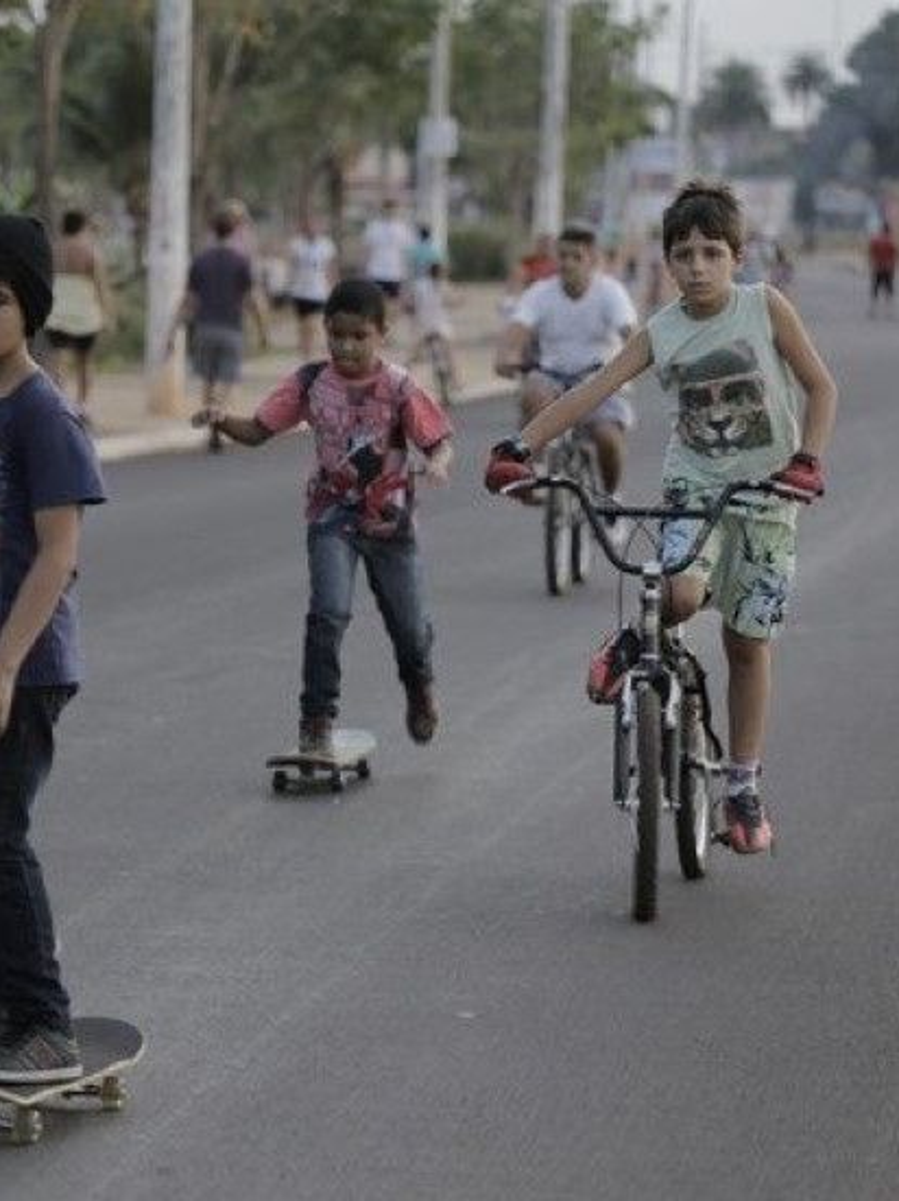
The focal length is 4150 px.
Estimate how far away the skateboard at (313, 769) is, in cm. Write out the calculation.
Opposite edges: (271, 787), (377, 742)
True span ≈ 32.1 cm
Span in the image = √((377 − 271)² + (787 − 742)²) = 115 px
Distance = focal length × true span ÷ span in the image = 4150 × 32.1 ÷ 115 = 1158.4 cm
